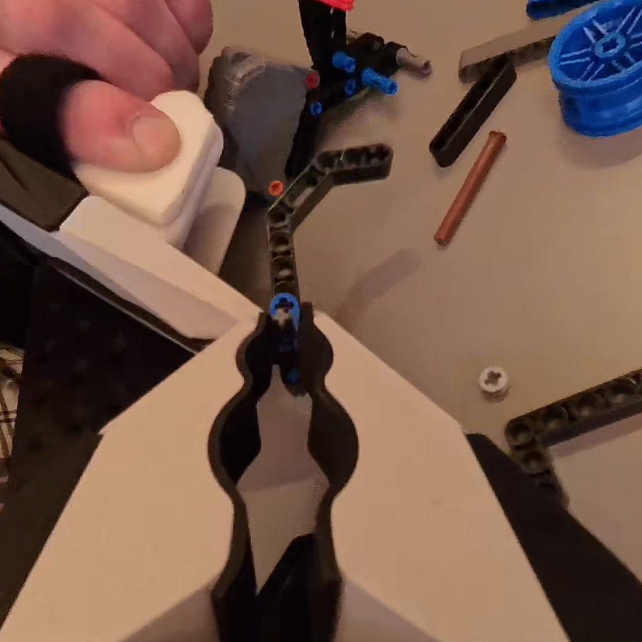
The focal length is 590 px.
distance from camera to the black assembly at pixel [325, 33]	228 mm
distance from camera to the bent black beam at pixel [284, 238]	159 mm
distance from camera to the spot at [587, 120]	181 mm
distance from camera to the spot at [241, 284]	234 mm
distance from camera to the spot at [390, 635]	65 mm
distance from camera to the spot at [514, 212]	186 mm
